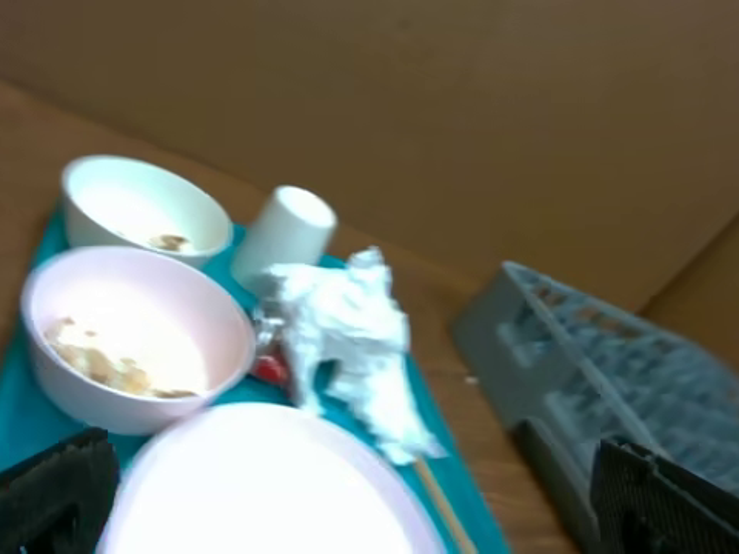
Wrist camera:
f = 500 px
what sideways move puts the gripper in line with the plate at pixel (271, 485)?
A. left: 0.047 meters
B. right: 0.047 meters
A

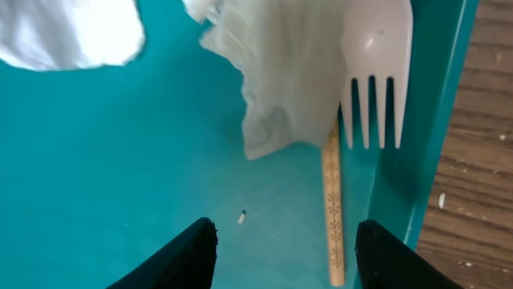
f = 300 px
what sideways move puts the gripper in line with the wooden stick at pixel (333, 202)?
Right: 0.020 meters

